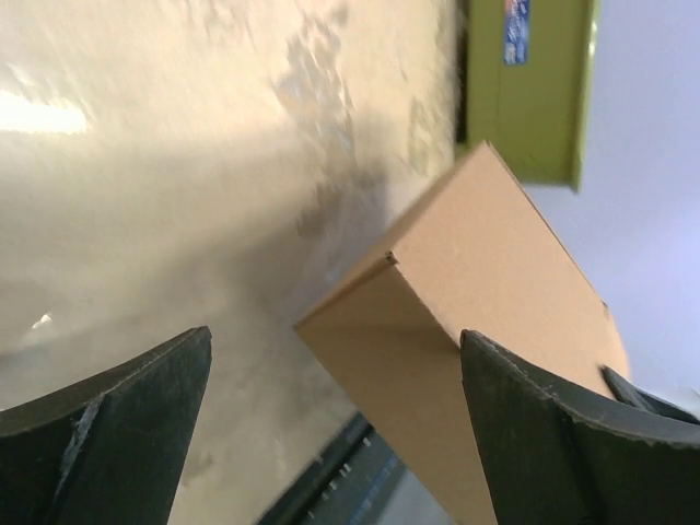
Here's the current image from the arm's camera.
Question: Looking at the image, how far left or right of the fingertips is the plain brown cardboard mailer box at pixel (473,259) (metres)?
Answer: Looks like 0.064 metres right.

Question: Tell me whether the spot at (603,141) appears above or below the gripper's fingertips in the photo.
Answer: The spot at (603,141) appears above the gripper's fingertips in the photo.

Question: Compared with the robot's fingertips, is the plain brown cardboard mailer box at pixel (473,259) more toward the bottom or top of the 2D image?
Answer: The plain brown cardboard mailer box at pixel (473,259) is nearer the top of the 2D image than the robot's fingertips.

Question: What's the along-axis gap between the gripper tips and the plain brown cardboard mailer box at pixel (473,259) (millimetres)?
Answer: 57 millimetres forward.

